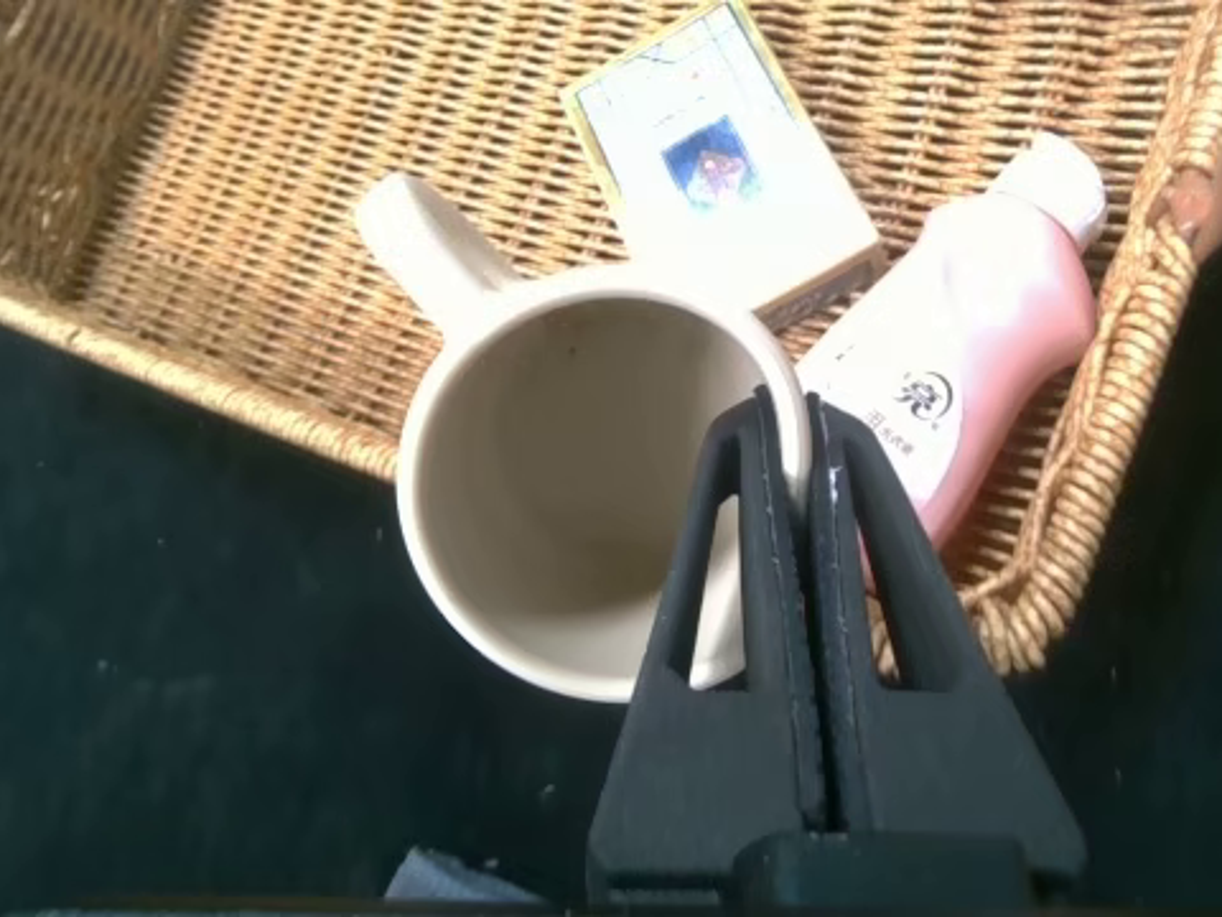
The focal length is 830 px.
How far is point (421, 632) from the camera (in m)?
0.252
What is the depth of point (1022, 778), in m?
0.072
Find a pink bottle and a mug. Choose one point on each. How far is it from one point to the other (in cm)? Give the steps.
Pink bottle: pixel (935, 357), depth ≈ 17.9 cm
Mug: pixel (589, 370), depth ≈ 13.1 cm
Difference across the image ≈ 6.8 cm
Depth difference = 17.9 − 13.1 = 4.8 cm
Straight-line distance = √(difference across the image² + depth difference²) = √(6.8² + 4.8²) = 8.3 cm
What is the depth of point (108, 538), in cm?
29.6
